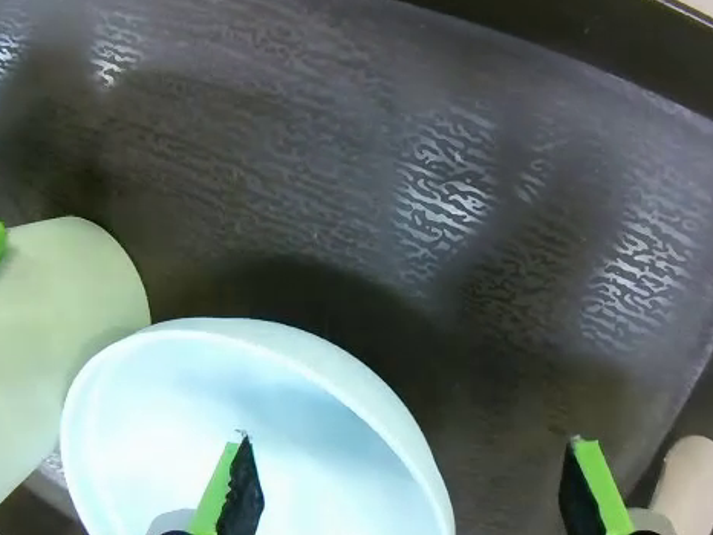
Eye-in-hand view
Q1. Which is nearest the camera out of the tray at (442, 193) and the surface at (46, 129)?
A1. tray at (442, 193)

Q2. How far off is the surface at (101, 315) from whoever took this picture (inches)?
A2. 6

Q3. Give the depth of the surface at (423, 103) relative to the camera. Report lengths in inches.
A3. 6

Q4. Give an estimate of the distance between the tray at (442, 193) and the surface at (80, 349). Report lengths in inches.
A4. 4

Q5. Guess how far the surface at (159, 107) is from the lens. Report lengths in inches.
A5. 6

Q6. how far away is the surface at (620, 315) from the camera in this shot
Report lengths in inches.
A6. 6

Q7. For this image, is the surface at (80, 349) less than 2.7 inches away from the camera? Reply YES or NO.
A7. NO.

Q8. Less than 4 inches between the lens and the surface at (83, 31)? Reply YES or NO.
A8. NO.

